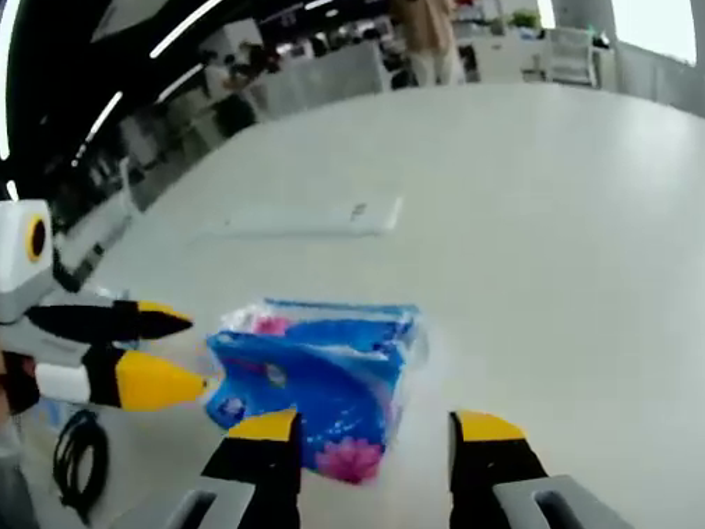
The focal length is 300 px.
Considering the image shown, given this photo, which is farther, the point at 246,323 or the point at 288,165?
the point at 288,165

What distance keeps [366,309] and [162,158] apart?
494.0 centimetres

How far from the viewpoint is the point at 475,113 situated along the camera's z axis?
42.3 cm

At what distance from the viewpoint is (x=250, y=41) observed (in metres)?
2.738

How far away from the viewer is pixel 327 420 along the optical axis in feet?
0.466

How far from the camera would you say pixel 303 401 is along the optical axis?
15.5 centimetres

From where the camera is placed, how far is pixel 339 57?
2.575ft

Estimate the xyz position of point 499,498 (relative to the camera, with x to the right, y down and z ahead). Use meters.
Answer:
(0.030, 0.049, 0.041)

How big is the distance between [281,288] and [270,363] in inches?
3.57

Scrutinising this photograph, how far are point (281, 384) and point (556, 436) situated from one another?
160mm

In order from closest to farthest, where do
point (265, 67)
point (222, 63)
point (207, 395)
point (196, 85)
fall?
point (207, 395), point (265, 67), point (222, 63), point (196, 85)

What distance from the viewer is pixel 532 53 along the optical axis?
6.074 feet

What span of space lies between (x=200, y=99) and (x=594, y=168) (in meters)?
4.537

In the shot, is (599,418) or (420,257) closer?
(599,418)

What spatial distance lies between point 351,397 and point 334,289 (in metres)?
0.097

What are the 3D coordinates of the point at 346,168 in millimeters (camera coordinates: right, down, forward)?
(-8, -130, 385)

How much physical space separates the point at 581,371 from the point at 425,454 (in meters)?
0.098

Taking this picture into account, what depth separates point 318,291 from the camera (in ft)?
0.758

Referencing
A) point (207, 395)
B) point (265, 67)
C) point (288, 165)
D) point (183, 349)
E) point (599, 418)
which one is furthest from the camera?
point (265, 67)

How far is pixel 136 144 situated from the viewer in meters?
3.407

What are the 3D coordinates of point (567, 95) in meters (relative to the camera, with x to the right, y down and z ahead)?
(0.451, -0.375, 0.432)

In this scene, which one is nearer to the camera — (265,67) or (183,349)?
(183,349)

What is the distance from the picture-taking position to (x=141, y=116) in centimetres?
328.3
